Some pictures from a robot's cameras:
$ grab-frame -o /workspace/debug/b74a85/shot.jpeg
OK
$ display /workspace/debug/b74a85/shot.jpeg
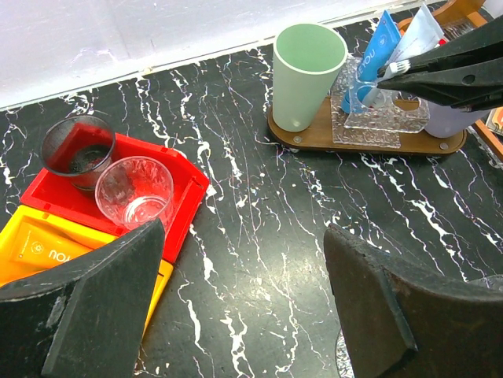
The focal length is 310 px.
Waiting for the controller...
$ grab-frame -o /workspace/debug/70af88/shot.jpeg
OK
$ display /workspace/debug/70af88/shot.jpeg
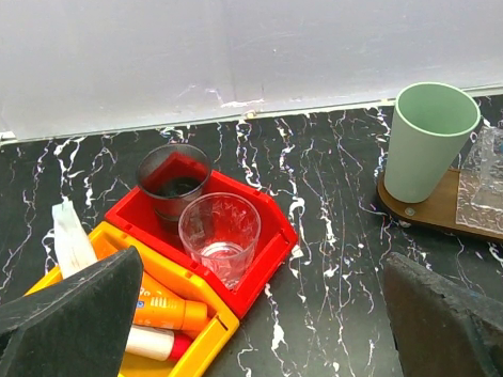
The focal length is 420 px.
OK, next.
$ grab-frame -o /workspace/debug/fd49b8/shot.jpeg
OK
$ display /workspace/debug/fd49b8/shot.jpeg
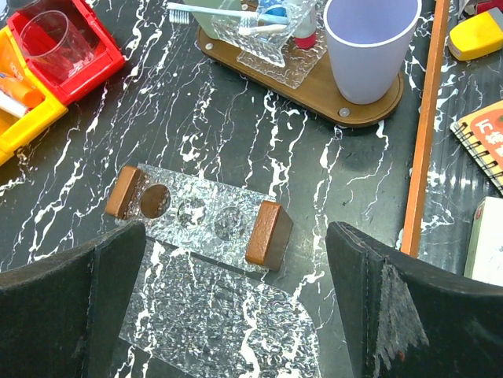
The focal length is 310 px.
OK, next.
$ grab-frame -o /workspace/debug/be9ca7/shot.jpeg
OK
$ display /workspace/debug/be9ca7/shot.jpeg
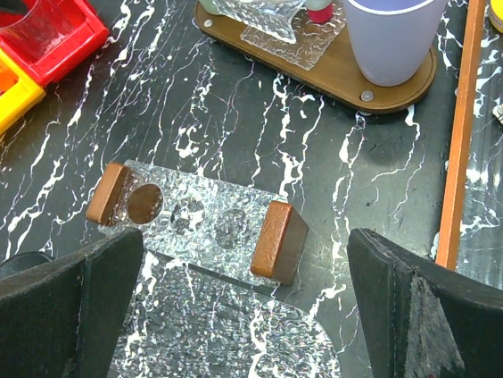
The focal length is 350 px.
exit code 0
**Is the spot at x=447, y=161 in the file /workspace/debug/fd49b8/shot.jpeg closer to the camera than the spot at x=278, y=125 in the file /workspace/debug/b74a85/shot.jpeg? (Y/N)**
Y

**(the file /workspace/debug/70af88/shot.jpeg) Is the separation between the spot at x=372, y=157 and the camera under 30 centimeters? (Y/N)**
N

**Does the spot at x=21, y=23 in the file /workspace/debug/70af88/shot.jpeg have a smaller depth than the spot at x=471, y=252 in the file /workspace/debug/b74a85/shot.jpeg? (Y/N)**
N

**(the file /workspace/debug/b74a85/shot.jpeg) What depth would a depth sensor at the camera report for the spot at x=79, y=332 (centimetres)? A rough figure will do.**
8 centimeters

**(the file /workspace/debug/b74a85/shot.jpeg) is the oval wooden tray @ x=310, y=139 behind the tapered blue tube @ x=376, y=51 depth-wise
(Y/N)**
Y

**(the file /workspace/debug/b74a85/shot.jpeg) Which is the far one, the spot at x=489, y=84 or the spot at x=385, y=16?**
the spot at x=385, y=16

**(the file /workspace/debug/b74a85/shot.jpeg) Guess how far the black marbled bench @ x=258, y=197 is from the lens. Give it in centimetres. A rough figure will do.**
44 centimeters

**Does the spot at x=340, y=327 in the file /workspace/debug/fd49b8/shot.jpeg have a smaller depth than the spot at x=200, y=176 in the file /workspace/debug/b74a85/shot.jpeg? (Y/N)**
Y

